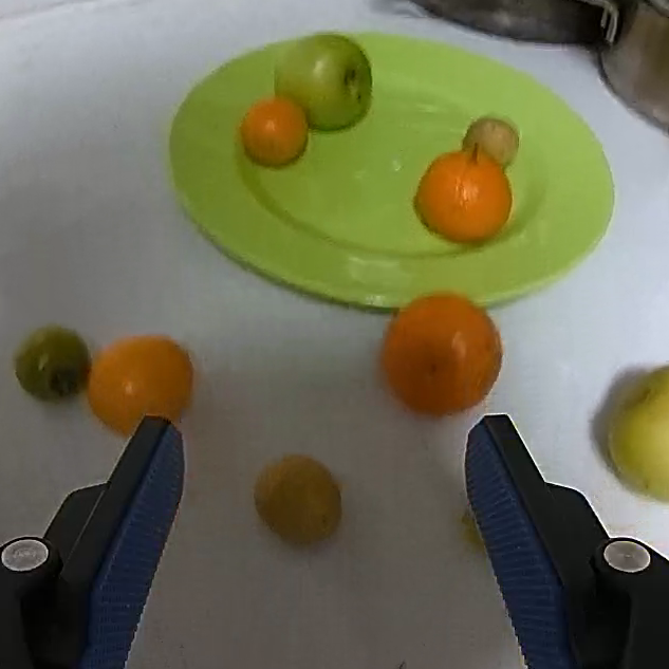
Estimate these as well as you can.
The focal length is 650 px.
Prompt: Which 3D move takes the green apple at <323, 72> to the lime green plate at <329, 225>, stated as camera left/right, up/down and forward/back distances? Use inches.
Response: 0.1 in right, 3.0 in down and 0.9 in back

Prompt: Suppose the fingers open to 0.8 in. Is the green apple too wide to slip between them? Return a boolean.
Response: True

